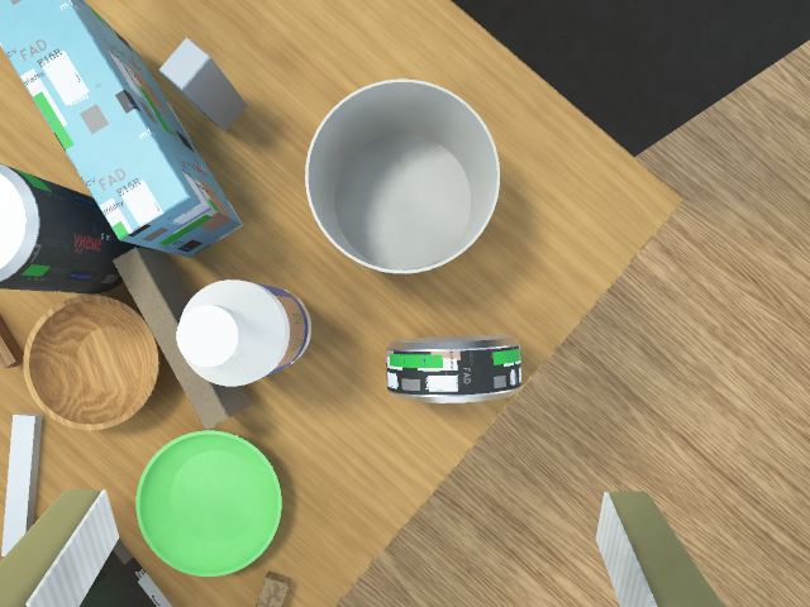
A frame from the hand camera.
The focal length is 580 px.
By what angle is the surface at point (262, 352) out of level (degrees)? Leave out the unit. 58
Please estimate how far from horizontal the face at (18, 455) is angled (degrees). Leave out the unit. 0
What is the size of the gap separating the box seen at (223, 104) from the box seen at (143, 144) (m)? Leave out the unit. 0.017
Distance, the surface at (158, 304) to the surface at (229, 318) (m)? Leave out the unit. 0.104
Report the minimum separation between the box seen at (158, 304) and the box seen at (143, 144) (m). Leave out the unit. 0.012
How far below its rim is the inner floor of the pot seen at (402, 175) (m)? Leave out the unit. 0.077
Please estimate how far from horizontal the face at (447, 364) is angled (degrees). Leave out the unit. 9
